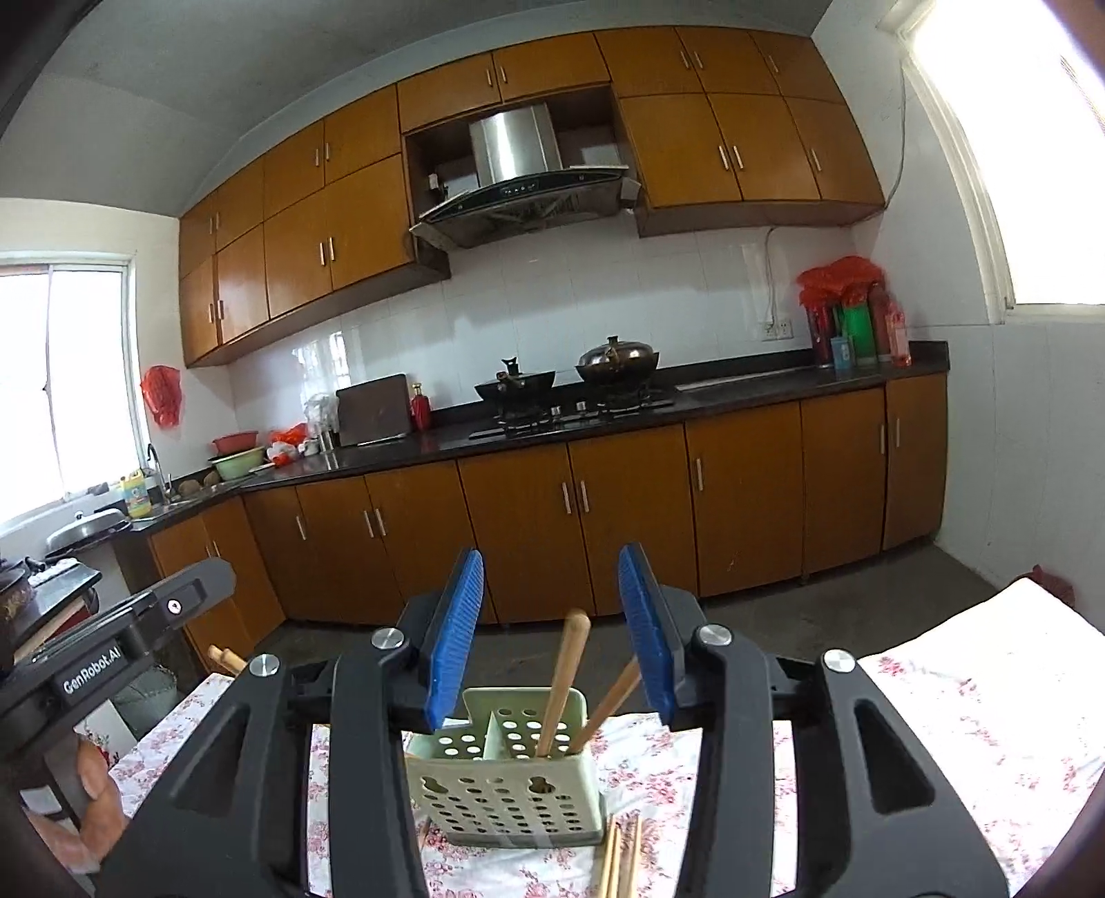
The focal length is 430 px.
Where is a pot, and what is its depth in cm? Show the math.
Position in the image: (623, 362)
Opposite edges: (583, 354), (652, 373)
Size in pixels = √((652 - 583)² + (373 - 354)²) = 72 px
True size ≈ 26.3 cm
Depth = focal length · true size / size in pixels = 430 · 26.3 / 72 = 157.1 cm
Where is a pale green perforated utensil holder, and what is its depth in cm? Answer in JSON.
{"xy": [477, 778], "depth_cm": 19.7}
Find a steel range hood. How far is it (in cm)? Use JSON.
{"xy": [527, 191], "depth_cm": 133.4}
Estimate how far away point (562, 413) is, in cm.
153.8
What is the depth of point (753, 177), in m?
1.278
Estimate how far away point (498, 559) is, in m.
1.482
